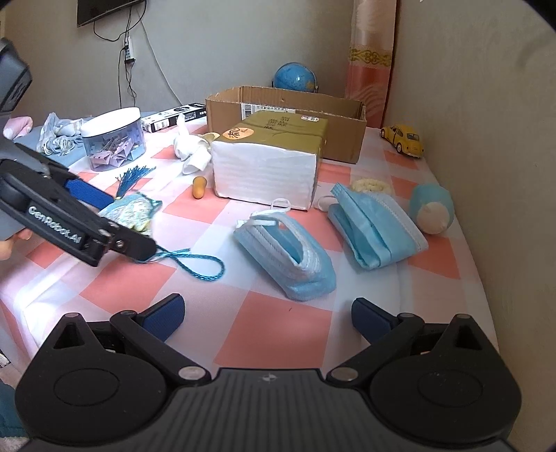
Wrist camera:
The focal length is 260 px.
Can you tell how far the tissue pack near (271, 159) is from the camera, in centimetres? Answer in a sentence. The depth at the tissue pack near (271, 159) is 21.3 cm.
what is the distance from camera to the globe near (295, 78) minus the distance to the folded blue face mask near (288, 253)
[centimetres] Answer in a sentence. The camera's distance to the globe near (295, 78) is greater than its distance to the folded blue face mask near (288, 253) by 83.8 cm.
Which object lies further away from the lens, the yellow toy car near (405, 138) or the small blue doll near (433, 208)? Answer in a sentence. Of the yellow toy car near (405, 138) and the small blue doll near (433, 208), the one farther from the camera is the yellow toy car.
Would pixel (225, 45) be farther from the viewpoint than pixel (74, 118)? no
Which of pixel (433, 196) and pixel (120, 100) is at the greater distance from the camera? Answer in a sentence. Of pixel (433, 196) and pixel (120, 100), the one sitting further away is pixel (120, 100).
